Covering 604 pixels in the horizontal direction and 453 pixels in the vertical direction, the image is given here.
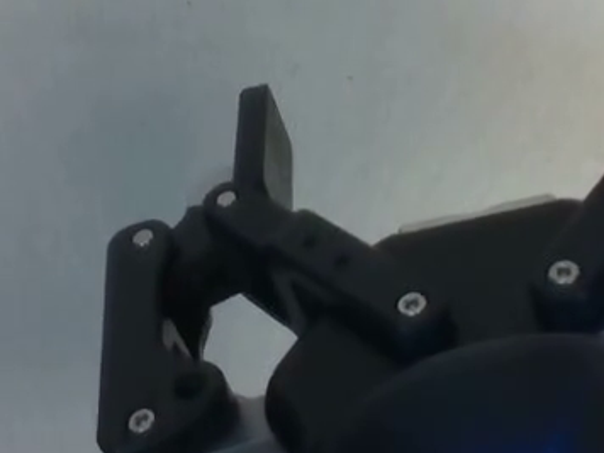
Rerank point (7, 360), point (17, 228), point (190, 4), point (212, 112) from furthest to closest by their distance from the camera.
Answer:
point (7, 360) > point (17, 228) > point (212, 112) > point (190, 4)

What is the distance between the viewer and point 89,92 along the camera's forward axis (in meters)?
0.368

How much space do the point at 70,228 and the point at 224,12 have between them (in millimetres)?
119

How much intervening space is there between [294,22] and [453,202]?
0.099 meters

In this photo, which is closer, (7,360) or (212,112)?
(212,112)

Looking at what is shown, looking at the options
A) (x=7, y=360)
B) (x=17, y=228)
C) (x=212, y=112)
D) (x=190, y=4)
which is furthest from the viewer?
(x=7, y=360)

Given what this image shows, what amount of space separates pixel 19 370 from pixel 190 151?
15.2 cm

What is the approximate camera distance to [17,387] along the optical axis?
477 millimetres

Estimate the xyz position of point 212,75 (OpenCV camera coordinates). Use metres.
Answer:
(-0.031, -0.053, 0.361)

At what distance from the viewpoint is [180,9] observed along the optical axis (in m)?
0.344

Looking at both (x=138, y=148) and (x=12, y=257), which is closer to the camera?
(x=138, y=148)

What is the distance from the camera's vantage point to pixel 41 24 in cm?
35.1

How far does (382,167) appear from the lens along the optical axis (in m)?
0.385

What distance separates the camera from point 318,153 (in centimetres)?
38.2

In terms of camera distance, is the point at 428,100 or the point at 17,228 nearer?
the point at 428,100

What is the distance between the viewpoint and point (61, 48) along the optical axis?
0.356 metres

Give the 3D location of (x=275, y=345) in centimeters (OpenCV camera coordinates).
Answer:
(-1.1, 5.2, 45.2)

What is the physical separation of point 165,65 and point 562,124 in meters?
0.143

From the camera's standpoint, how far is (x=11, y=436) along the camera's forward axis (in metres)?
0.501

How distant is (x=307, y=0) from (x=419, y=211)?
10.1 centimetres

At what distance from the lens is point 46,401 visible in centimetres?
48.2

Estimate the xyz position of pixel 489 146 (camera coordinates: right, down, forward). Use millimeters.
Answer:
(69, -29, 378)

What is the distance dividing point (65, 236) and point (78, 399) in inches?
3.99
